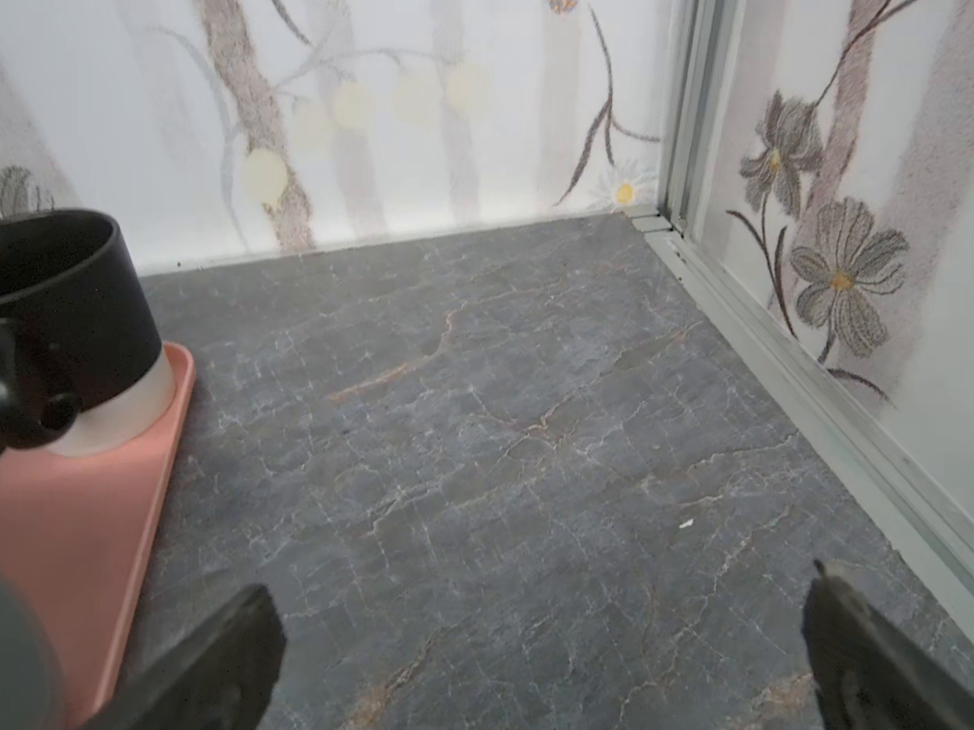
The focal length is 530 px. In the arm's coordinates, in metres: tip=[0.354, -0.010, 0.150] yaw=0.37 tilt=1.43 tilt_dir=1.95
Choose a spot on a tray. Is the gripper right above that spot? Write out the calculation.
Tray: pixel (62, 518)
Going straight down, the gripper lands: below the picture
Gap right in the picture: about -0.237 m
Gap up in the picture: about 0.113 m
Picture right, in the arm's axes = (cos(yaw), sin(yaw)) = (cos(0.37), sin(0.37)) = (0.932, 0.362)
Picture up, in the arm's axes = (-sin(yaw), cos(yaw)) = (-0.362, 0.932)
Move = gap right * picture right + gap up * picture up = -0.237 * (0.932, 0.362) + 0.113 * (-0.362, 0.932) = (-0.262, 0.020) m
New position = tip + move = (0.354, -0.010) + (-0.262, 0.020) = (0.092, 0.010) m
Distance to move = sqrt((-0.262)^2 + 0.020^2) = 0.263 m
Lined up (within 0.02 m)? 0.263 >= 0.02, so no
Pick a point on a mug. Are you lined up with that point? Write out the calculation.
Mug: pixel (26, 294)
Going straight down, the gripper lands: below the picture
Gap right in the picture: about -0.225 m
Gap up in the picture: about 0.148 m
Picture right, in the arm's axes = (cos(yaw), sin(yaw)) = (cos(0.37), sin(0.37)) = (0.932, 0.362)
Picture up, in the arm's axes = (-sin(yaw), cos(yaw)) = (-0.362, 0.932)
Move = gap right * picture right + gap up * picture up = -0.225 * (0.932, 0.362) + 0.148 * (-0.362, 0.932) = (-0.263, 0.056) m
New position = tip + move = (0.354, -0.010) + (-0.263, 0.056) = (0.091, 0.046) m
Distance to move = sqrt((-0.263)^2 + 0.056^2) = 0.269 m
Lined up (within 0.02 m)? 0.269 >= 0.02, so no
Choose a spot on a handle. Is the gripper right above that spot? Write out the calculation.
Handle: pixel (5, 417)
Going straight down, the gripper lands: below the picture
Gap right in the picture: about -0.221 m
Gap up in the picture: about 0.109 m
Picture right, in the arm's axes = (cos(yaw), sin(yaw)) = (cos(0.37), sin(0.37)) = (0.932, 0.362)
Picture up, in the arm's axes = (-sin(yaw), cos(yaw)) = (-0.362, 0.932)
Move = gap right * picture right + gap up * picture up = -0.221 * (0.932, 0.362) + 0.109 * (-0.362, 0.932) = (-0.245, 0.022) m
New position = tip + move = (0.354, -0.010) + (-0.245, 0.022) = (0.109, 0.012) m
Distance to move = sqrt((-0.245)^2 + 0.022^2) = 0.246 m
Lined up (within 0.02 m)? 0.246 >= 0.02, so no
